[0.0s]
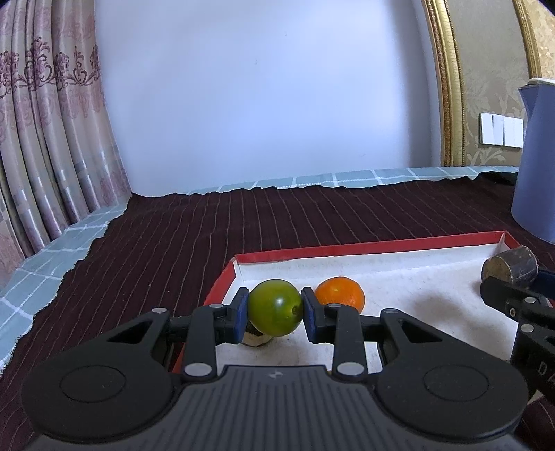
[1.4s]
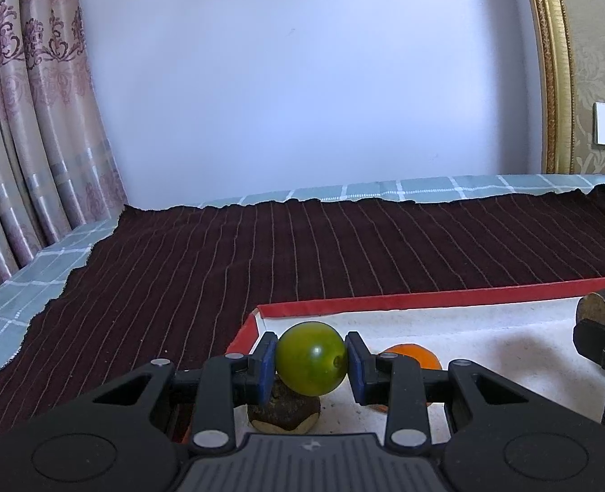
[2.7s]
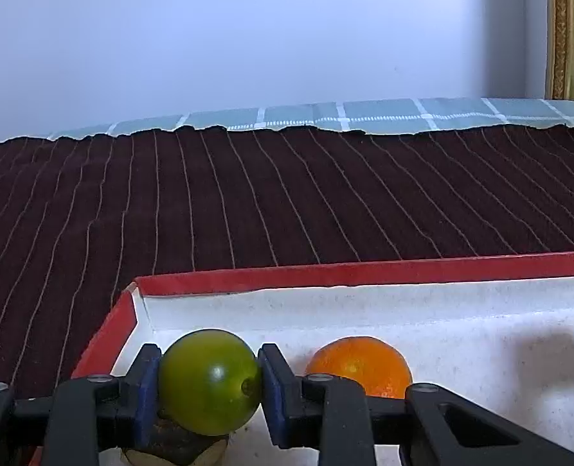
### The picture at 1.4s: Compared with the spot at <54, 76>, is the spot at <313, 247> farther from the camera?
No.

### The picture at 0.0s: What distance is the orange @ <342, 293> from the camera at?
197 millimeters.

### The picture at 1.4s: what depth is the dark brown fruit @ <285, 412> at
168 millimeters.

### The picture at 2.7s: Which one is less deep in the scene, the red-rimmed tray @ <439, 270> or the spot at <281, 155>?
The red-rimmed tray @ <439, 270>.

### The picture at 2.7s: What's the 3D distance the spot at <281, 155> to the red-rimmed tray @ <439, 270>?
228 millimeters.

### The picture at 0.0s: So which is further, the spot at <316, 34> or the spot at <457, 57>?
The spot at <316, 34>.

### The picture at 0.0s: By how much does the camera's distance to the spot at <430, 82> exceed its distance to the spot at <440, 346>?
492 millimeters.

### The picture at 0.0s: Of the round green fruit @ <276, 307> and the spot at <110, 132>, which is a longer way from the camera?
The spot at <110, 132>.

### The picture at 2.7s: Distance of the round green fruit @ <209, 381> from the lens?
126 millimeters.

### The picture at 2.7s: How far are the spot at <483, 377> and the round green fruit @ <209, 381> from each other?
134 millimeters.

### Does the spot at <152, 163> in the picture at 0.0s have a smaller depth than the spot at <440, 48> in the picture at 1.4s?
No.

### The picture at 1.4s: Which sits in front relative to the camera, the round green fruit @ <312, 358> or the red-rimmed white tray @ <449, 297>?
The round green fruit.

